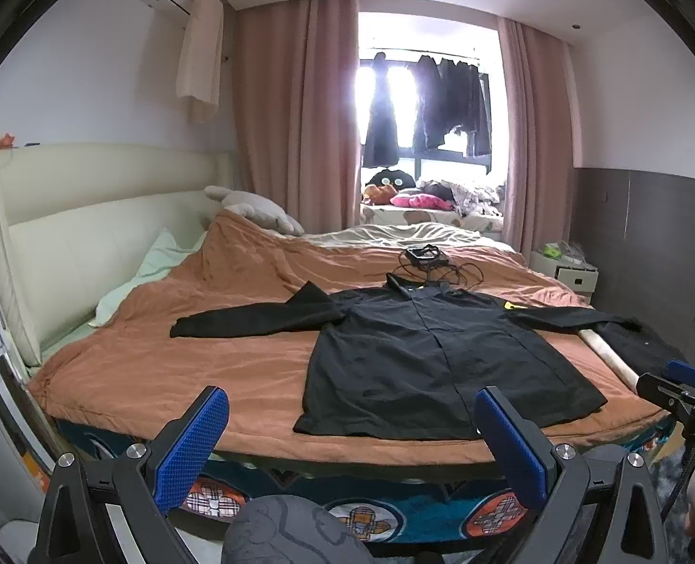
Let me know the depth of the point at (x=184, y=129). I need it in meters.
about 1.469 m
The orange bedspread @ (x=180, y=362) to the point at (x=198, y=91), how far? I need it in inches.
about 59.1 in
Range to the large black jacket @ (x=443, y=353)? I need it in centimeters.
about 57.5 cm
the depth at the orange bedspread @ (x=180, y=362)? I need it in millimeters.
about 551 mm
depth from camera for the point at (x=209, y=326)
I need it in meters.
about 0.715 m
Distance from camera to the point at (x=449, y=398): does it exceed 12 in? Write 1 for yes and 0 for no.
1
